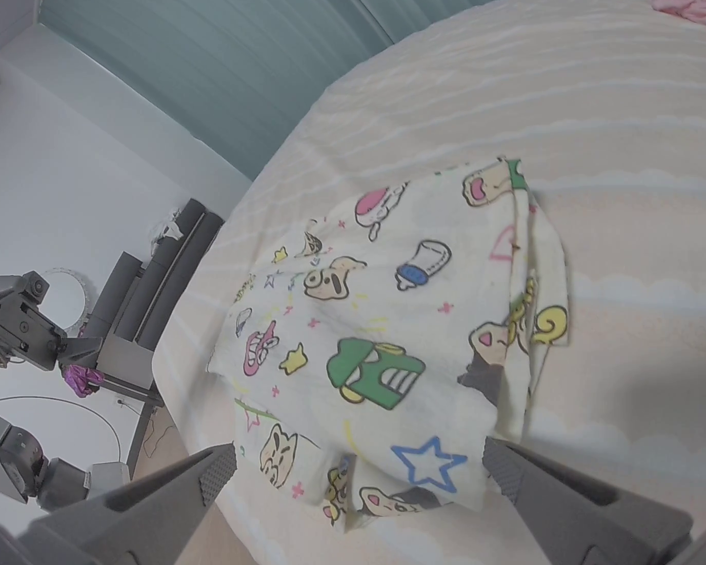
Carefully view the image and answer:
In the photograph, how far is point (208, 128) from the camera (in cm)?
184.2

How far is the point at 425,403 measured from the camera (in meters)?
0.09

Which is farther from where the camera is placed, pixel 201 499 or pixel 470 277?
pixel 470 277

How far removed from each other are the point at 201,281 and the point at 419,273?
25.65 inches

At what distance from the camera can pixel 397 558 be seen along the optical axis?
0.09m

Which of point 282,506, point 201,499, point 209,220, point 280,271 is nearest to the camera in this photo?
point 201,499

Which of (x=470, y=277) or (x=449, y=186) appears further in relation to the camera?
(x=449, y=186)

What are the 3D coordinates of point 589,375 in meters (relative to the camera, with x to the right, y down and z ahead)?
(0.107, 0.038, 0.090)

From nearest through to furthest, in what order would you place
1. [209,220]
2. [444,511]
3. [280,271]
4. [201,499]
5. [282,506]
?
[201,499]
[444,511]
[282,506]
[280,271]
[209,220]

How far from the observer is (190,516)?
5.1 cm

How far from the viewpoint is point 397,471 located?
0.282ft

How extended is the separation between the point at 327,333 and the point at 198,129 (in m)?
2.49

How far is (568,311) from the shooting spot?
0.11 metres

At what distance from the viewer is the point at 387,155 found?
1.067ft

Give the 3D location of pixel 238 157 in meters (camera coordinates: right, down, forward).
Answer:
(-0.971, -1.084, 2.086)

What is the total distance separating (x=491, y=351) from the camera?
0.361 feet

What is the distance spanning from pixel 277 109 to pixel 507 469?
2.05 metres

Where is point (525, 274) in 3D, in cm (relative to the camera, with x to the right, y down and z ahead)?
(8.0, -0.6, 11.1)

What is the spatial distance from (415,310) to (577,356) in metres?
0.09

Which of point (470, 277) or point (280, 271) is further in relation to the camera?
point (280, 271)

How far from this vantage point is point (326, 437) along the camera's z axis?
0.355 ft

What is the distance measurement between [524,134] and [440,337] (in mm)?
204

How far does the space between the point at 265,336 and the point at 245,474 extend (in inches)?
5.07
